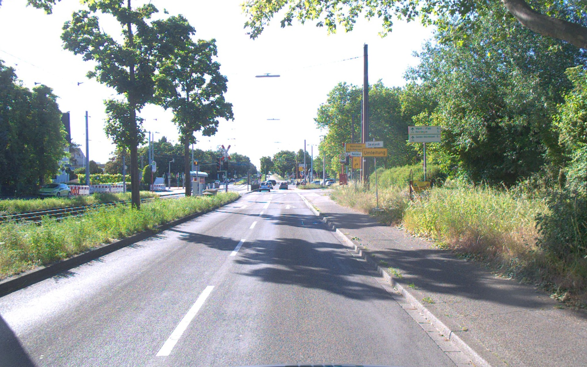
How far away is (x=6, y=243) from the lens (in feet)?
28.1

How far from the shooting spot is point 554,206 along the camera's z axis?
22.1 ft

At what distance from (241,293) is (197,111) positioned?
65.7 feet

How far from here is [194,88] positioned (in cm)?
2913

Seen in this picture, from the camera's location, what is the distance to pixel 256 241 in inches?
513

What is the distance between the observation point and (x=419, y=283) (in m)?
7.18

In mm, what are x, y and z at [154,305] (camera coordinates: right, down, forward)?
(-1784, 1472, 6130)

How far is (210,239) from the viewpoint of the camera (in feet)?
43.1

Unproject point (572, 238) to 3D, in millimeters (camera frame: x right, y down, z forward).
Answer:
(3662, 734, 6584)

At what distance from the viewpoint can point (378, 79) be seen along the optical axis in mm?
79739

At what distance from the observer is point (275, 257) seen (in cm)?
1022

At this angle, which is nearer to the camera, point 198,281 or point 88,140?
point 198,281

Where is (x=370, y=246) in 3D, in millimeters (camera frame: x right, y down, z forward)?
(1649, 1440, 11362)

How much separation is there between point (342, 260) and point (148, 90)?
11.1m

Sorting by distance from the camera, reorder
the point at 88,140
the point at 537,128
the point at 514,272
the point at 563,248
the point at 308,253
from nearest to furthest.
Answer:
the point at 563,248 < the point at 514,272 < the point at 308,253 < the point at 537,128 < the point at 88,140

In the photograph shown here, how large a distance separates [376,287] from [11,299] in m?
5.05

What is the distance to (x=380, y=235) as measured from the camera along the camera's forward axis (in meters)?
13.3

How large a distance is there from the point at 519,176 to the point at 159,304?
19.6 meters

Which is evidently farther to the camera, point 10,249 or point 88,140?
point 88,140

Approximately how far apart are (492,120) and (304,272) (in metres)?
17.5

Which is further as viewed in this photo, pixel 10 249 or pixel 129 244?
pixel 129 244

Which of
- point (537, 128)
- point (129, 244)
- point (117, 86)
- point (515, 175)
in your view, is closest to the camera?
point (129, 244)

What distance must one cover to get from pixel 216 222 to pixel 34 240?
10.1 meters
